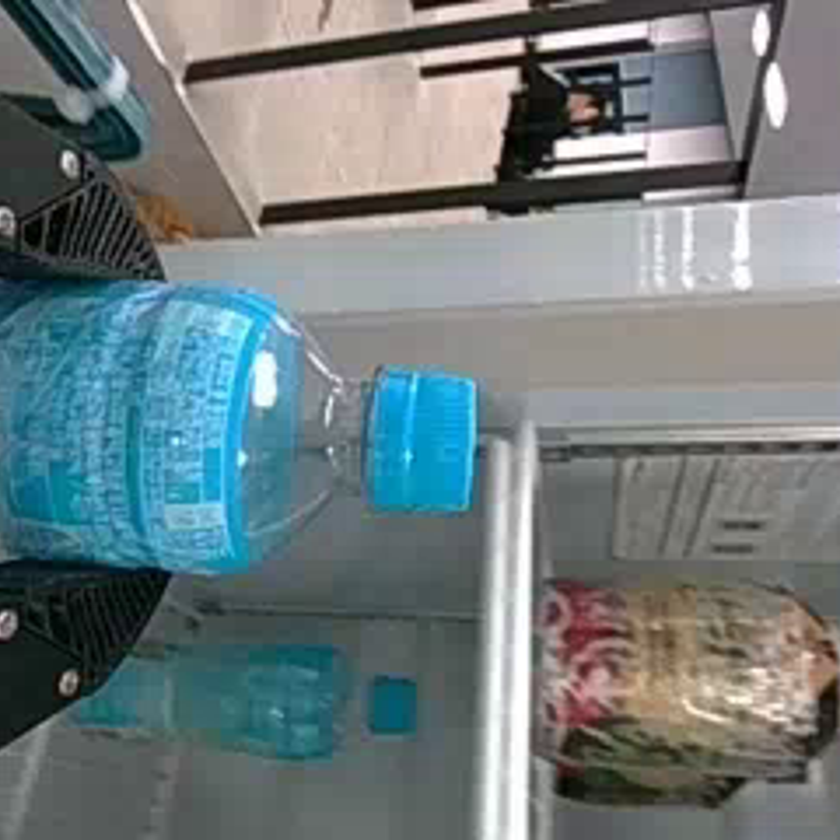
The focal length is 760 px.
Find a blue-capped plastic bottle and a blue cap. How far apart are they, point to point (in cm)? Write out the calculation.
Blue-capped plastic bottle: at (120, 425), depth: about 14.6 cm
Blue cap: at (421, 446), depth: about 16.6 cm
Difference across the image: about 5.8 cm
Depth difference = 16.6 - 14.6 = 2.0 cm
Straight-line distance = sqrt(difference across the image^2 + depth difference^2) = sqrt(5.8^2 + 2.0^2) = 6.1 cm
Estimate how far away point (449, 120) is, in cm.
304.3
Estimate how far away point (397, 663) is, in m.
0.58
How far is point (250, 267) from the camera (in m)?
0.28
